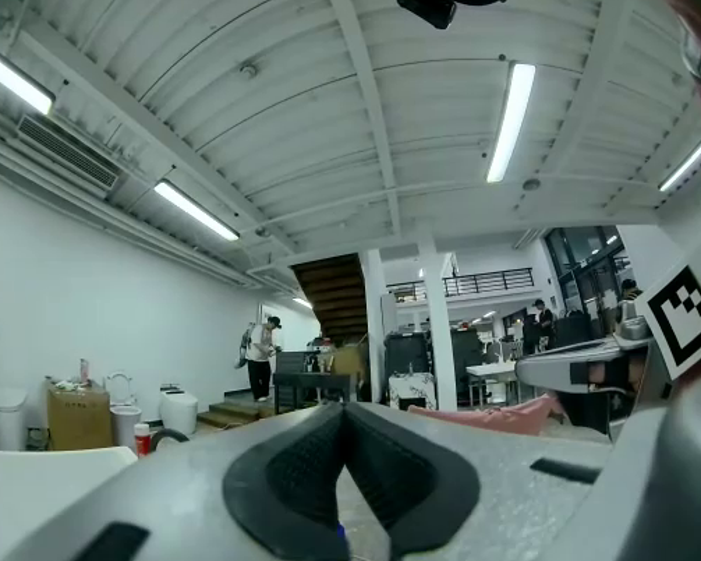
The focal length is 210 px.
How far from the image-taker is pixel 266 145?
1747mm

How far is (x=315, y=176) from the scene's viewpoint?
2.190 meters

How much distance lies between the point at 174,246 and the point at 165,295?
78.5 centimetres

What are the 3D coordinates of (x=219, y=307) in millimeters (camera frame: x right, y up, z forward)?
(-2466, -480, 3518)

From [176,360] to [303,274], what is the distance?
8.783ft

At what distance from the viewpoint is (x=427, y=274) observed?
109.69 inches

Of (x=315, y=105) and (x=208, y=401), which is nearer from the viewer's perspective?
(x=315, y=105)

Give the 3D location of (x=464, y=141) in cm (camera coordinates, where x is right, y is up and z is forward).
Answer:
(113.6, 139.4, 178.5)

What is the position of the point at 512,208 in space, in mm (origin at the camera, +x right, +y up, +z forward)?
(2430, 1121, 2708)

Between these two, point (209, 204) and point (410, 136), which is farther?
point (209, 204)

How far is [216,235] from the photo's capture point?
295.1 cm

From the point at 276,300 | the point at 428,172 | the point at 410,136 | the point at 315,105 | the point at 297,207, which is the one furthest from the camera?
the point at 276,300

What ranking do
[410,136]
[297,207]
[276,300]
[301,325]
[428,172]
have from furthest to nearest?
[301,325] > [276,300] > [297,207] > [428,172] > [410,136]

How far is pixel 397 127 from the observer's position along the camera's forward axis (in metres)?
1.692

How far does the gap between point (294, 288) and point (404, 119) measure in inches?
163.20

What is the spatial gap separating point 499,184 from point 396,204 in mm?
1404

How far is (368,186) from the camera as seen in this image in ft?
7.847

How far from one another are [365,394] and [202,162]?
352.4 centimetres

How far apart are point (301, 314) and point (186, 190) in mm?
4836

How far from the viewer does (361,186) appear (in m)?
2.383

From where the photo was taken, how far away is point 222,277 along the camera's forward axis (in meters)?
3.591

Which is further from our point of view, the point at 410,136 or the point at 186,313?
the point at 186,313

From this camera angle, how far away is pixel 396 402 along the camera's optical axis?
1925 mm
